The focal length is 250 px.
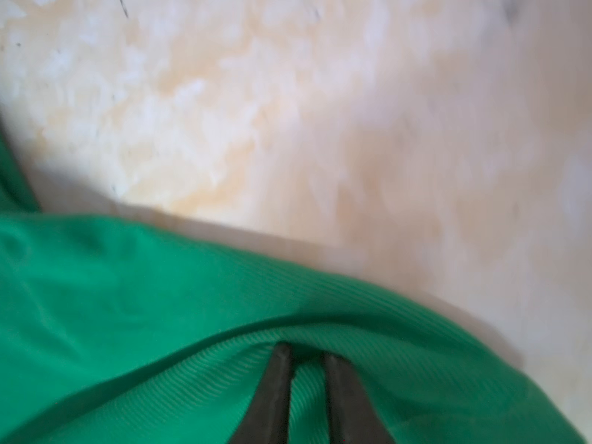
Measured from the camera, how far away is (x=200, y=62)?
107 millimetres

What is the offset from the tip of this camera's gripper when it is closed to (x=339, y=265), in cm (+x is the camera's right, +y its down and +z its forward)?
(1.3, -3.3, 0.1)

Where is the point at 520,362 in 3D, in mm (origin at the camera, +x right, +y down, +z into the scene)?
(77, 45, 82)

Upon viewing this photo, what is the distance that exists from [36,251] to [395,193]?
15.2 centimetres

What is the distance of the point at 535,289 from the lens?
0.079m

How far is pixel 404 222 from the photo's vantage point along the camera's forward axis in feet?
0.292

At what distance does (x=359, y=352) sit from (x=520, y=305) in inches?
2.21

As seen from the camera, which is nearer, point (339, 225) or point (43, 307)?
point (339, 225)

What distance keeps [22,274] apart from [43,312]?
0.018m

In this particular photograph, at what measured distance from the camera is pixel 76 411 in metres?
0.122

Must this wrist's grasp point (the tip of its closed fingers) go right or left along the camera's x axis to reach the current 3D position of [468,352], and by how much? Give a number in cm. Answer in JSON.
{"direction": "right", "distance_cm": 5.5}

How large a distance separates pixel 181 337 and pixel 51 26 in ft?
0.514

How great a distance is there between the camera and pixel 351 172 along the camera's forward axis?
9.3 cm

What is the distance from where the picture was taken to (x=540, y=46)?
0.243 ft

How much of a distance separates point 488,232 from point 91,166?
17.3 centimetres

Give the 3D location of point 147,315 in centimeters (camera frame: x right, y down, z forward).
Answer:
(-6.3, 3.7, 11.1)

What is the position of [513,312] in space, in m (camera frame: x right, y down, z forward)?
(0.074, 0.029, 0.081)

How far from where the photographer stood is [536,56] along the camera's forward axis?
0.245ft

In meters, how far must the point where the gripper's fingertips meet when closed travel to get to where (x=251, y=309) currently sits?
0.027

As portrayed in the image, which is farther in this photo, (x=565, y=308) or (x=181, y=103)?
(x=181, y=103)

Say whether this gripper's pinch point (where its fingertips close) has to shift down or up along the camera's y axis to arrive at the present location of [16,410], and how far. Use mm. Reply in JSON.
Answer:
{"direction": "down", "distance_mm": 35}

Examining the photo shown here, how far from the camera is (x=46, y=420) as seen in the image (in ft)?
0.408

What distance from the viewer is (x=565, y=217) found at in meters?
0.075

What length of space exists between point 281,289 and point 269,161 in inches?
1.86
